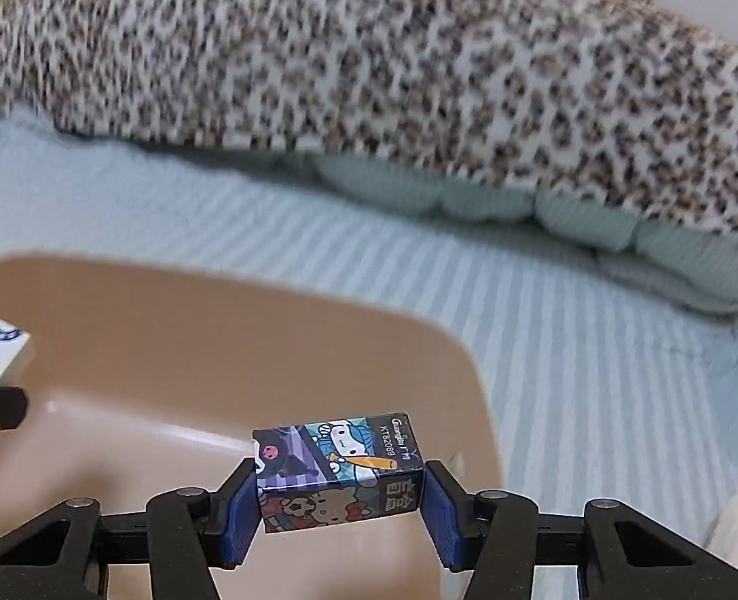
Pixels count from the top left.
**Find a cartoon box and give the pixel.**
[341, 477]

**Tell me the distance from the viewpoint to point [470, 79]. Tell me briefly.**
From where the picture was taken, point [470, 79] is about 52.7 centimeters away.

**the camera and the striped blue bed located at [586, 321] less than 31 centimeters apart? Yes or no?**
no

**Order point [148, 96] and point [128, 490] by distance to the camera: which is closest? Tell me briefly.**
In the depth comparison of point [148, 96] and point [128, 490], the closer one is point [128, 490].

